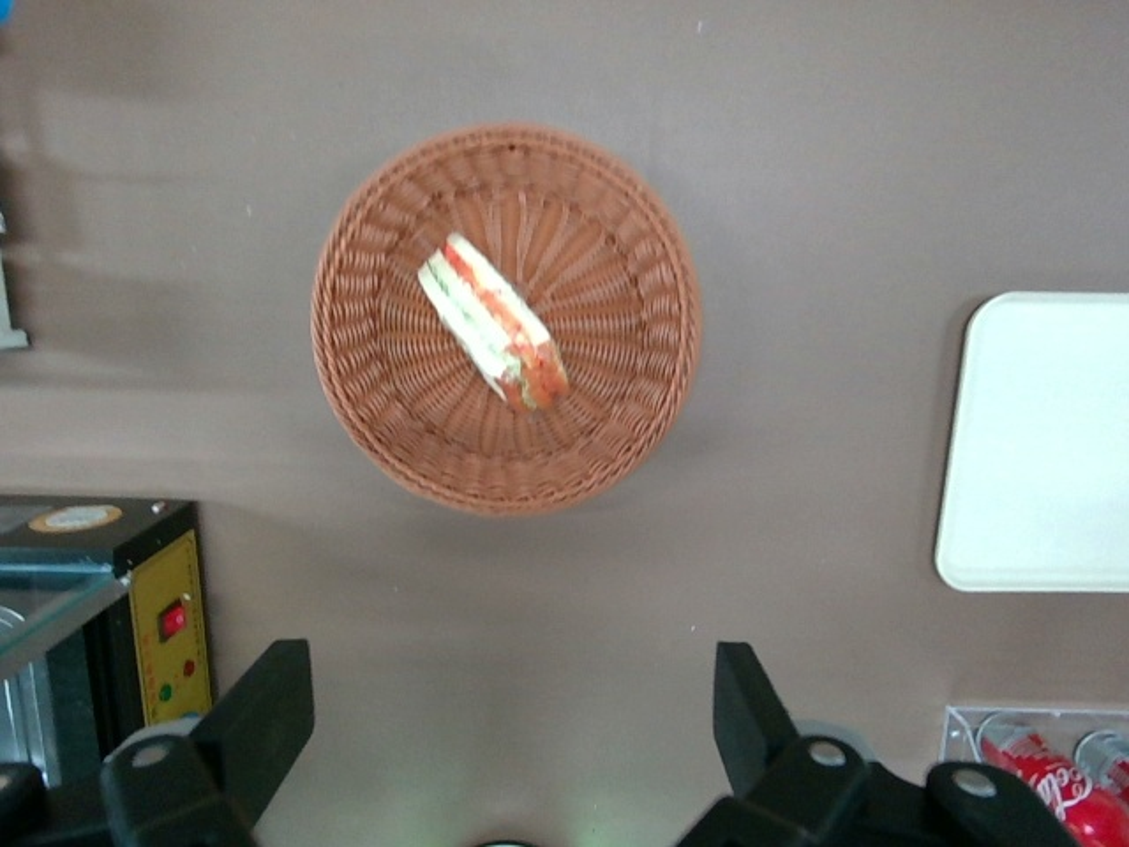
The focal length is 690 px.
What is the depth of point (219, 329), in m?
0.56
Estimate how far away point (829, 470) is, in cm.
59.7
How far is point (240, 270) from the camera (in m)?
0.56
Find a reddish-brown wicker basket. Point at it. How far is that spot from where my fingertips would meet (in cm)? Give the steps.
Where the fingertips would meet: at (518, 652), depth ≈ 16.3 cm
Reddish-brown wicker basket: at (388, 413), depth ≈ 55.6 cm
Ahead = object depth - fingertip depth = 55.6 - 16.3 = 39.3 cm
Right of the fingertips ≈ -13.5 cm
Down from the fingertips ≈ -6.8 cm
Straight-line distance = √(ahead² + right² + down²) = √(39.3² + (-13.5)² + (-6.8)²) = 42.1 cm
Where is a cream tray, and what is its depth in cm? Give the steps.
Location: (1039, 443)
Opposite edges: (1031, 293), (1031, 592)
Size in pixels = 592 - 293 = 299 px
True size ≈ 26.9 cm
Distance = focal length · true size / size in pixels = 690 · 26.9 / 299 = 62.1 cm
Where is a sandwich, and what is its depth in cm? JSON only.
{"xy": [489, 323], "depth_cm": 46.4}
